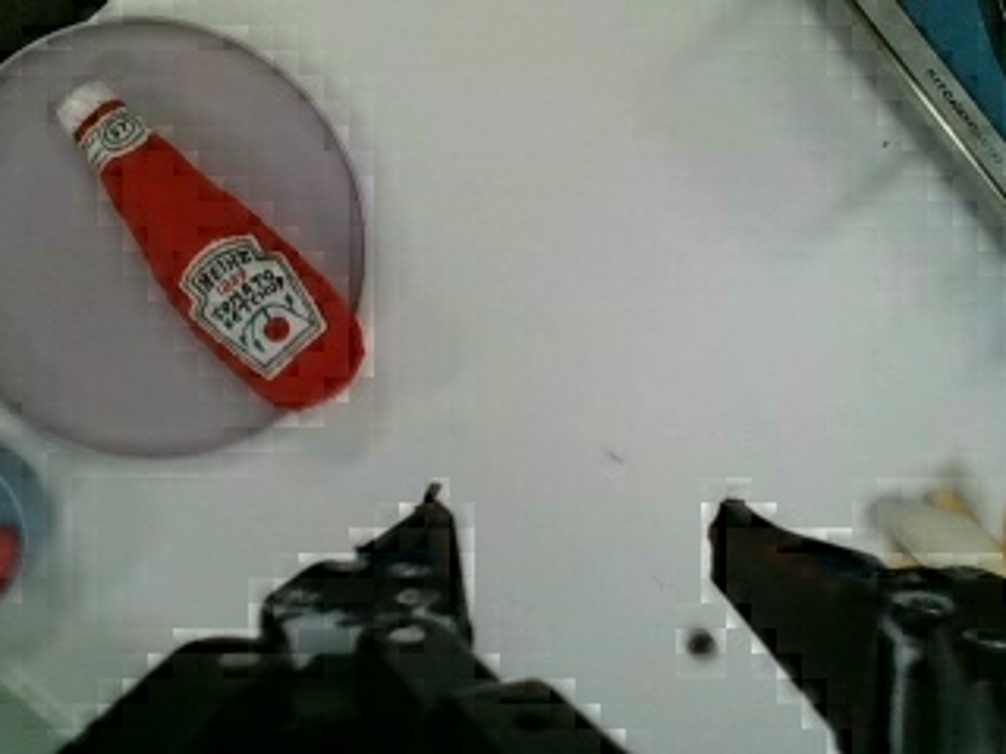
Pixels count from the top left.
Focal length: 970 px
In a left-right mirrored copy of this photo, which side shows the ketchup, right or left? Right.
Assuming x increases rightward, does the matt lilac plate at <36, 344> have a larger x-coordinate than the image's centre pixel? No.
